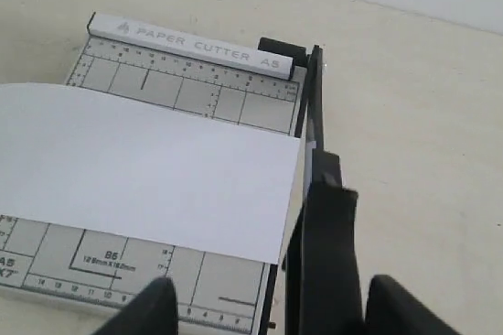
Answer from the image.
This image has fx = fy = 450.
Relative to the jaws, the side-to-side position of the paper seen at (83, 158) is 0.13 m left.
In the pointing direction, the distance still to close between the jaws and the paper is 0.20 m.
